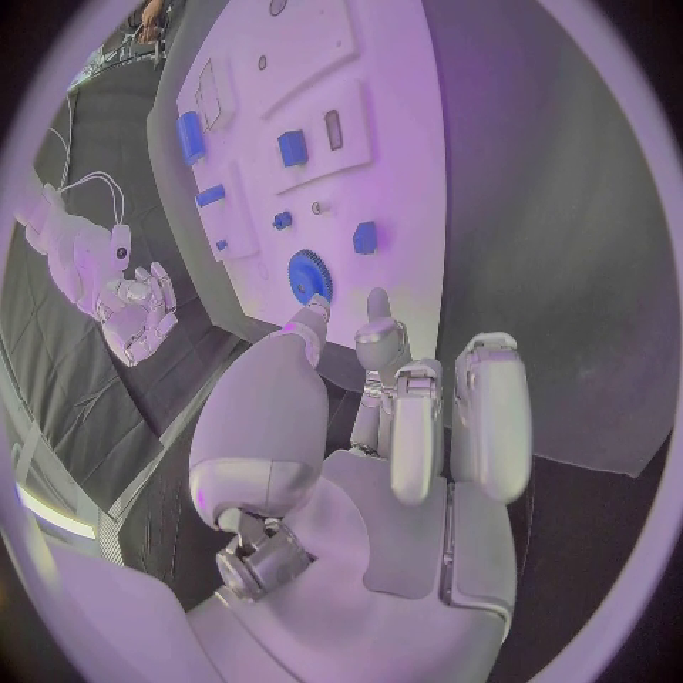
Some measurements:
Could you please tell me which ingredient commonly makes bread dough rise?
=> Yeast
Tell which is farther away: the point at <312, 219> or the point at <470, 276>.
=> the point at <312, 219>
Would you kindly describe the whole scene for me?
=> A large robotic hand in the foreground extends its fingers towards a white work surface with blue pieces and light-coloured panels on it. A second robotic hand hangs to the left in front of dark fabric. The round view has dark corners, and much of the scene has a purple tint.
What is the Euclidean distance between the point at <238, 283> and the point at <429, 286>? No need to be exact.
=> approx. 0.34 m
How far is the point at <238, 283> from me, looking through this camera? No need to be exact.
=> approx. 0.33 m
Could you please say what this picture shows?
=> A pale robotic hand reaches towards a white surface holding several blue parts, with another robotic hand off to the left.
For this image, determine the depth of the disc near <308, 278>. No need to be exact.
=> approx. 0.19 m
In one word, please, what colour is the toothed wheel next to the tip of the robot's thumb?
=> Blue
